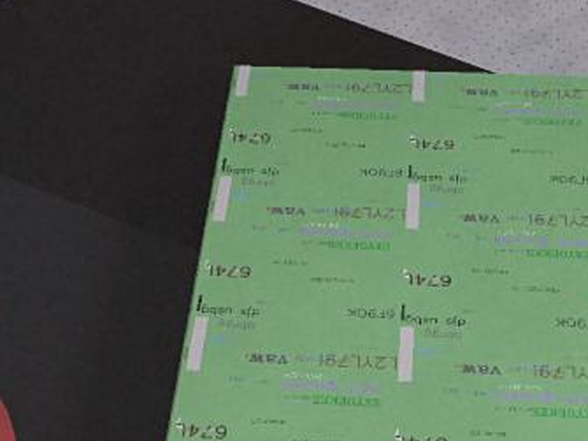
* **the box at [525, 380] distance to camera:** 18 inches.
* **depth of point [150, 180]:** 26 inches.
* **which nearer point [158, 366] vs point [336, 347]:** Point [336, 347].
* **point [462, 157] depth from viewpoint:** 21 inches.
* **farther one between point [374, 51] and point [313, 383]:** Point [374, 51].
* **the box at [525, 380]–point [462, 157] distance:** 4 inches.
* **d(point [158, 366], point [313, 383]):** 5 inches.
* **3D distance between point [150, 180] and point [336, 347]:** 8 inches.
